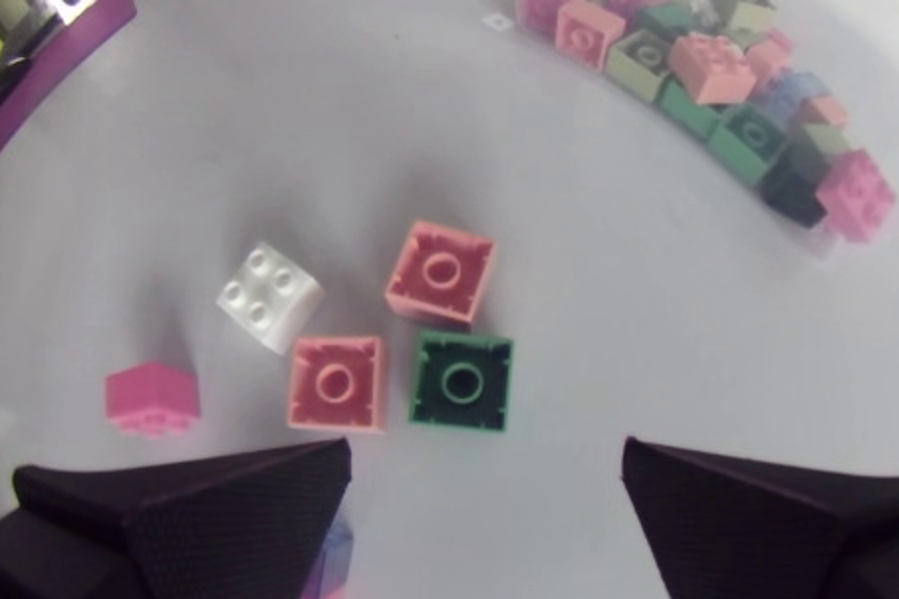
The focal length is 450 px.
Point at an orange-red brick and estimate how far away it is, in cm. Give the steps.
Location: (441, 272)
Endpoints: (398, 263), (482, 286)
Size in the image = sqrt((482 - 398)^2 + (286 - 263)^2) = 87 px
Physical size ≈ 3.2 cm
Distance from the camera = focal length * physical size / size in the image = 450 * 3.2 / 87 = 16.6 cm
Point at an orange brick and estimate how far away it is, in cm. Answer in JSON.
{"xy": [336, 381], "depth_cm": 14.9}
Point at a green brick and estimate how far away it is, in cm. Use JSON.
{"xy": [463, 381], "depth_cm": 14.9}
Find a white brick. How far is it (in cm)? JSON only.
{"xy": [264, 292], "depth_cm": 15.6}
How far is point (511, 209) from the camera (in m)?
0.19
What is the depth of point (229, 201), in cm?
19.1
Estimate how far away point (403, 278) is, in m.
0.16
